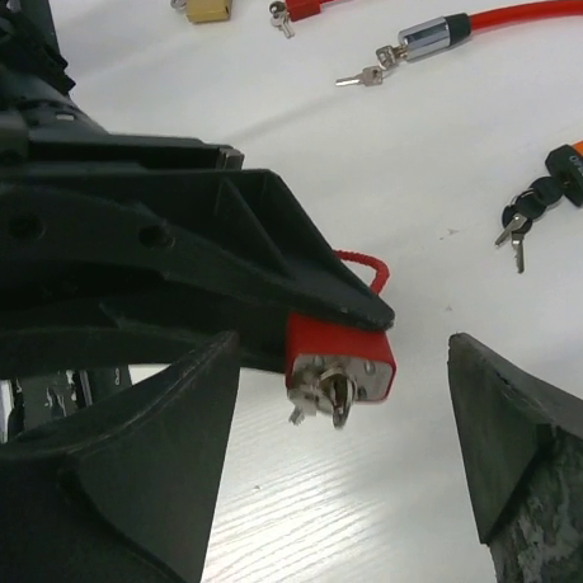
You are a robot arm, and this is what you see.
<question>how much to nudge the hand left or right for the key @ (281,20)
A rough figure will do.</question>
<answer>6 centimeters left</answer>
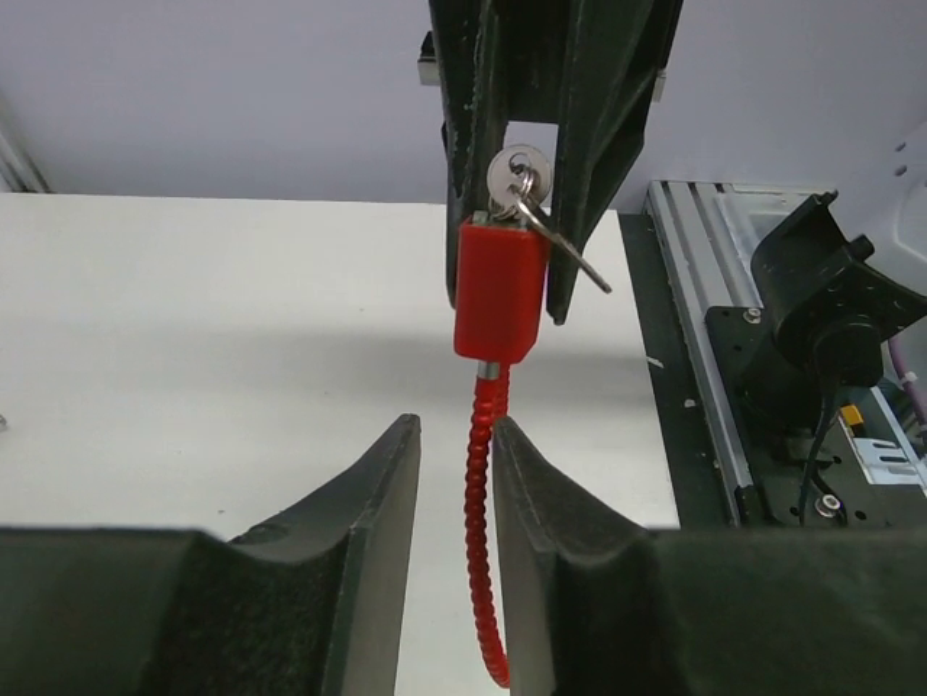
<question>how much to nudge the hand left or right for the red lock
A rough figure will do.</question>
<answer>1 centimeter right</answer>
